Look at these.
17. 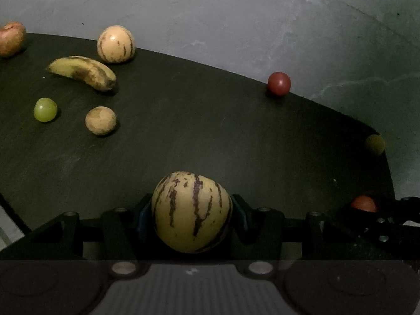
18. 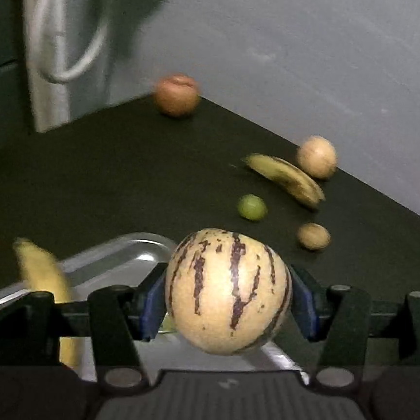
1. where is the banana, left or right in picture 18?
Right.
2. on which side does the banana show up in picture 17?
Left.
